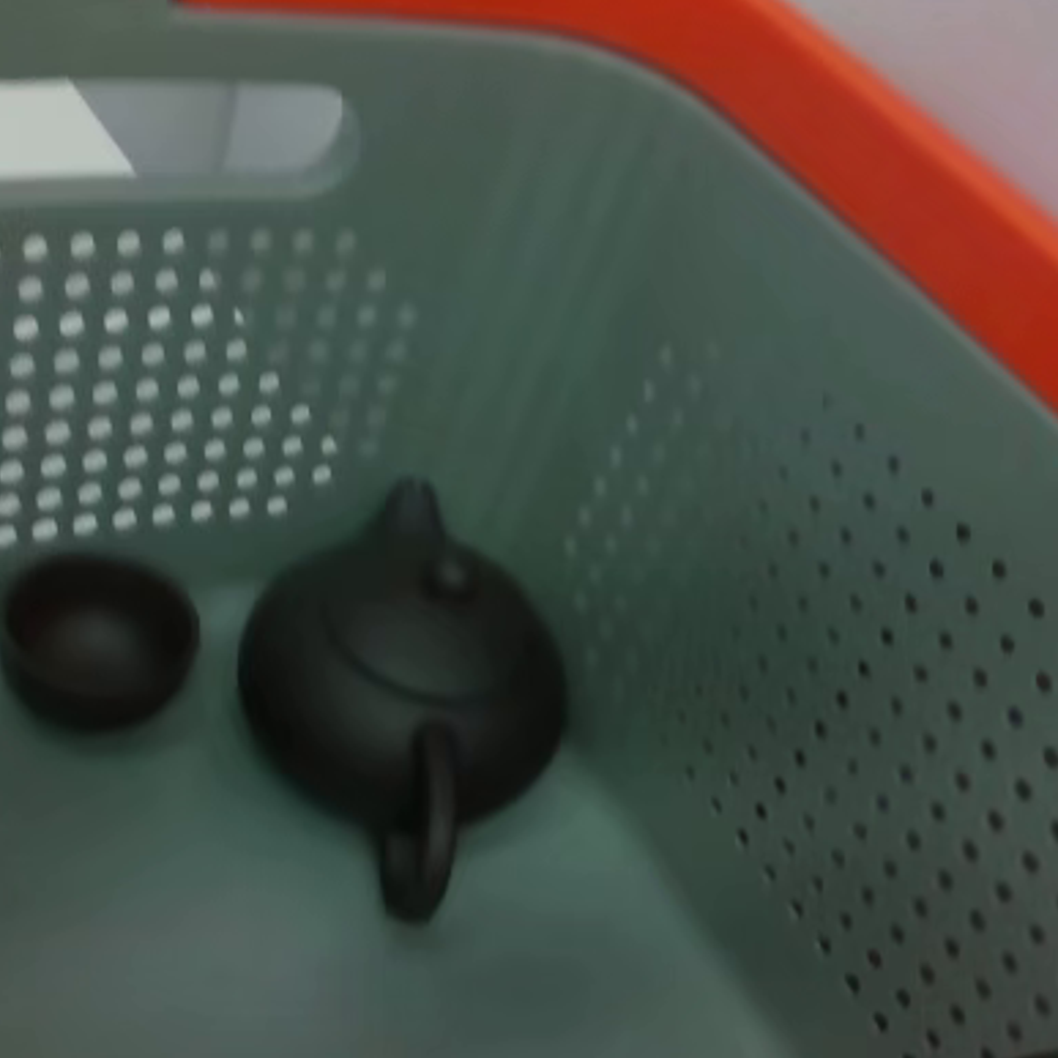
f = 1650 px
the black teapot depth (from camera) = 402 mm
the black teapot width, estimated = 75 mm
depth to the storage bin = 357 mm
